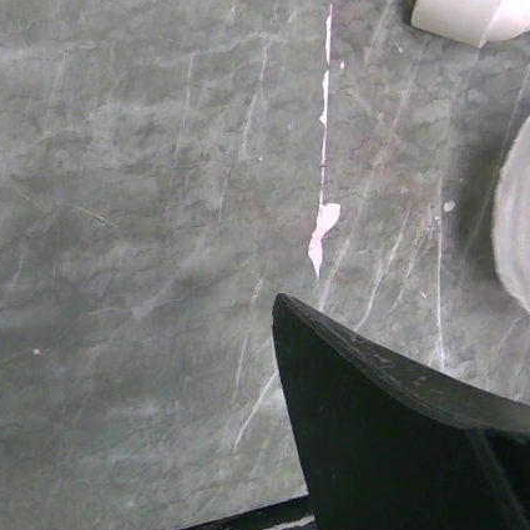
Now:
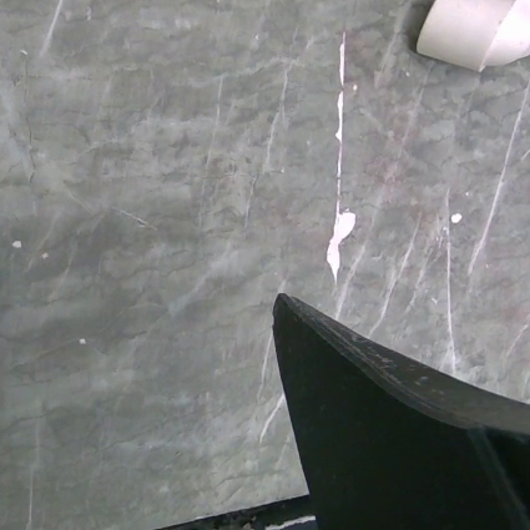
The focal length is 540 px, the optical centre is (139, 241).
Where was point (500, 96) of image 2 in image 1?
[500, 73]
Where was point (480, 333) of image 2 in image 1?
[471, 327]
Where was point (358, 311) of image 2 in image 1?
[341, 308]
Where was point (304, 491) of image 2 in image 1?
[284, 497]
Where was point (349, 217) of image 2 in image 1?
[334, 208]
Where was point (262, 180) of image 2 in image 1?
[238, 169]
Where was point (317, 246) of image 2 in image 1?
[298, 240]
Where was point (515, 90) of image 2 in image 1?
[517, 66]
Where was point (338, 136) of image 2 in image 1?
[323, 119]
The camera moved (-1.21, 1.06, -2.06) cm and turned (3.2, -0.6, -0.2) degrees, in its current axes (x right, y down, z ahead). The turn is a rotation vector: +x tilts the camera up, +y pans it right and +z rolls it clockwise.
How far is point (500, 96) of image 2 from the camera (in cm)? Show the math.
In image 1: (500, 73)
Lens distortion: too large to triangulate
Depth by eye ≈ 29.8 cm
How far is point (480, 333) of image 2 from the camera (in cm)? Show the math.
In image 1: (471, 327)
Lens distortion: small
With the camera's turn undone = (471, 327) rotated by (-3.2, 0.6, 0.2) degrees = (482, 360)
Shift in y = 360 - 333 = 27 px
Pixels from centre = 360 - 241 = 119 px
Depth = (focal length × move down - pixels from centre × move ahead) / shift = (540 × 1.06 - 119 × (-2.06)) / 27 = (572.4 - (-245.14)) / 27 = 817.54 / 27 = 30.3 cm
